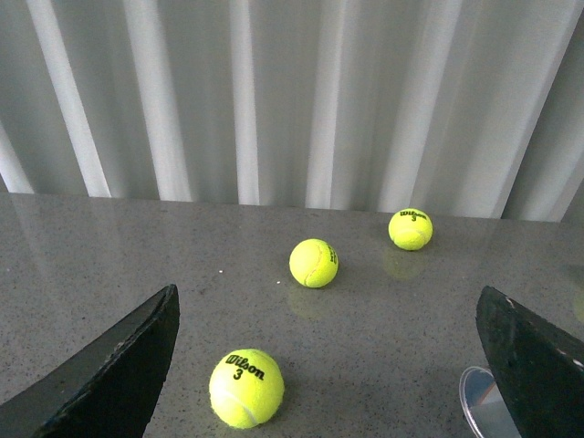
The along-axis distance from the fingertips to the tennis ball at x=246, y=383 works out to 12.5 centimeters.
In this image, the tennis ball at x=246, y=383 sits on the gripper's left.
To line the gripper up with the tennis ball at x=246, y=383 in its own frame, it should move 4.7 centimeters to the left and 20.6 centimeters down.
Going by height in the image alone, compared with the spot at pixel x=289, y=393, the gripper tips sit higher.
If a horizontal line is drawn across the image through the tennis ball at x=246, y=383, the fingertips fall above it.
